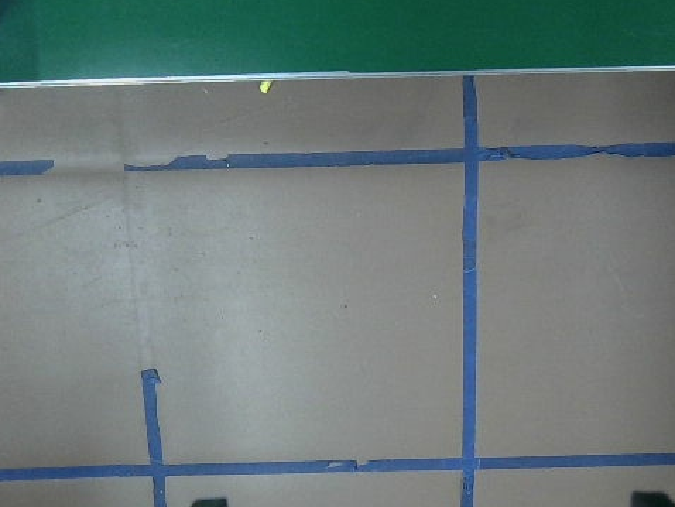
Find the distance between pixel 81,422 and the camera. [centimeters] Just the number. -> 52.3
Estimate, in the real 3D scene, the distance from pixel 81,422 to pixel 195,215. [centimeters] Just the number. -> 19.1
Camera-to-pixel 500,485 range, in centimeters? Just the number. -> 50.9
need distance pixel 93,410 to pixel 307,382
[centimeters] Just the number. -> 16.9
